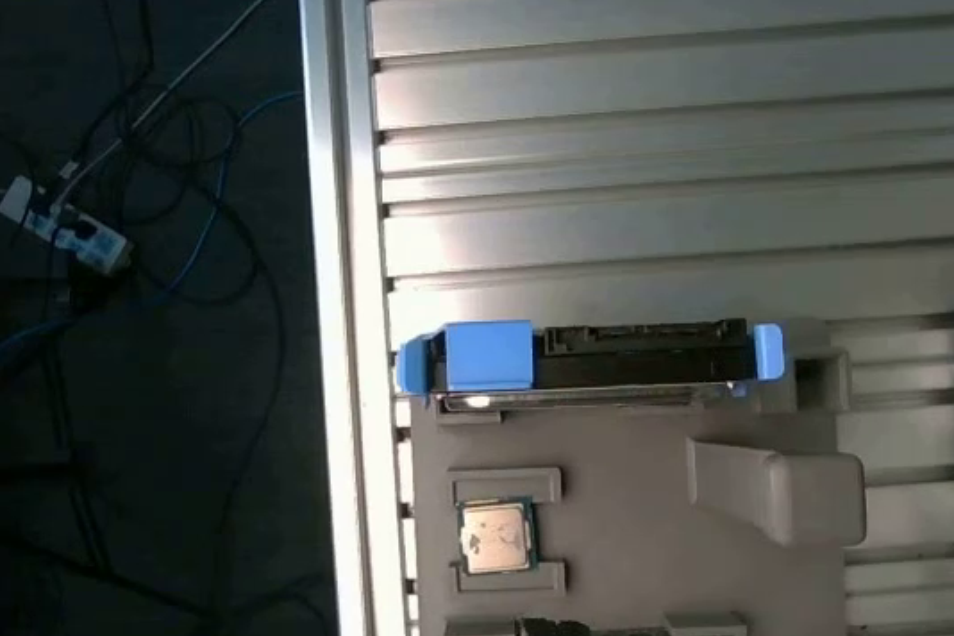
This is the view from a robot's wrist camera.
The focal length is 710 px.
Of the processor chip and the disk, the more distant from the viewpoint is the processor chip.
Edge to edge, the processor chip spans 37 mm.
